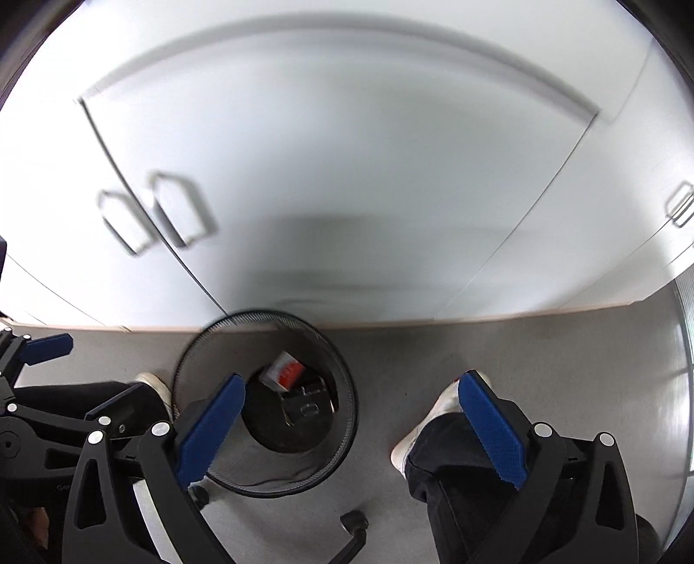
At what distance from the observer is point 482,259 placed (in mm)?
373

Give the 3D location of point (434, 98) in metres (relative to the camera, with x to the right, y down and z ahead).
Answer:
(0.060, -0.143, 0.142)

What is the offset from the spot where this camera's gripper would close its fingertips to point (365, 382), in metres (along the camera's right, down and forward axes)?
(0.036, 0.152, 0.462)

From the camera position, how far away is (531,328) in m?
0.68

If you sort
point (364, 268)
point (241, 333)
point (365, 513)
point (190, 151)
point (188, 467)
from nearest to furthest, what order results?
point (188, 467) → point (190, 151) → point (364, 268) → point (365, 513) → point (241, 333)

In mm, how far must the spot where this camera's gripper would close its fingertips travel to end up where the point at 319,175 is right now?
169

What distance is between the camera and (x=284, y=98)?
0.14 m

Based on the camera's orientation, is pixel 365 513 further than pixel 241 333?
No

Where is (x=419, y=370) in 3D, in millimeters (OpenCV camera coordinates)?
(167, 169, 613)

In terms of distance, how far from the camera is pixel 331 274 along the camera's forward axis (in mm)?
381

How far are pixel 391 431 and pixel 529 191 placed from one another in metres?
0.54

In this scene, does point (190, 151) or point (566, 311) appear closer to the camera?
point (190, 151)

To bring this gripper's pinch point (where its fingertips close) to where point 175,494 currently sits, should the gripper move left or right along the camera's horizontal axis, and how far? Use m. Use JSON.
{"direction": "left", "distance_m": 0.041}

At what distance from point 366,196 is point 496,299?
1.461 feet

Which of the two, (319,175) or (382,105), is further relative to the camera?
(319,175)

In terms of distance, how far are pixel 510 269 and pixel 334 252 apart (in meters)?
0.31

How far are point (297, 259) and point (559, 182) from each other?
0.34 meters

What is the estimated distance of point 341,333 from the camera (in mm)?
632

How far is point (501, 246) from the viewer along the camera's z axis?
0.34 m

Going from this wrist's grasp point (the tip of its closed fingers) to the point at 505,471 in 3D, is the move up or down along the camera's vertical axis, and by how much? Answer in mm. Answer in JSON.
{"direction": "down", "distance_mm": 19}

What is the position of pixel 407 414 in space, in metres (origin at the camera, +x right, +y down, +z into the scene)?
(0.134, 0.263, 0.568)

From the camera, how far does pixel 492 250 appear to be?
34.9 cm

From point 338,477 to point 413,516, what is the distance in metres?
0.21

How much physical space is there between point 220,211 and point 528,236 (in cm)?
39.7

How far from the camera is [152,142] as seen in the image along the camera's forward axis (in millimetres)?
140

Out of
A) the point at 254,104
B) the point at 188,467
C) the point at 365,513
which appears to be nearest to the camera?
the point at 188,467

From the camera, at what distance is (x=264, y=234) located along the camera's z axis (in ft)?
0.92
